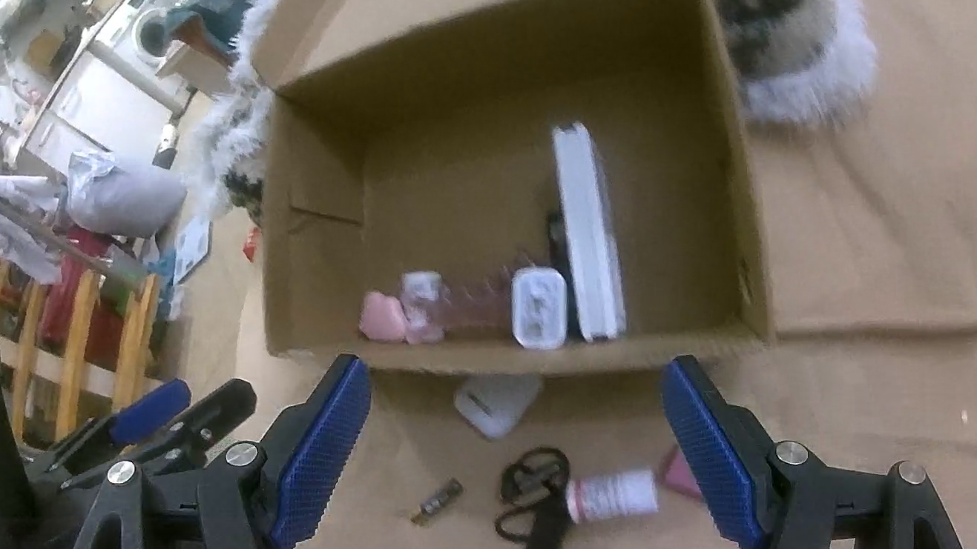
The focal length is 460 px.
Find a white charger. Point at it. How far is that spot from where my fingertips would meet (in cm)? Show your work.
Where the fingertips would meet: pixel (523, 366), depth: about 12.9 cm
White charger: pixel (539, 307), depth: about 24.1 cm
Forward = object depth - fingertip depth = 24.1 - 12.9 = 11.2 cm
Right of the fingertips: about 0.9 cm
Down from the fingertips: about -0.1 cm
Straight-line distance = sqrt(forward^2 + right^2 + down^2) = sqrt(11.2^2 + 0.9^2 + (-0.1)^2) = 11.2 cm
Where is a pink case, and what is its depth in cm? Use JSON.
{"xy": [383, 316], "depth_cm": 31.6}
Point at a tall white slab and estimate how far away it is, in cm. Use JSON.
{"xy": [589, 233], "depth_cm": 24.6}
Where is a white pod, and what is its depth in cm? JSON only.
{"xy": [495, 401], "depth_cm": 26.6}
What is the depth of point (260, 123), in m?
0.352
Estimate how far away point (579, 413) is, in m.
0.256
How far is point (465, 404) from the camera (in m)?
0.273
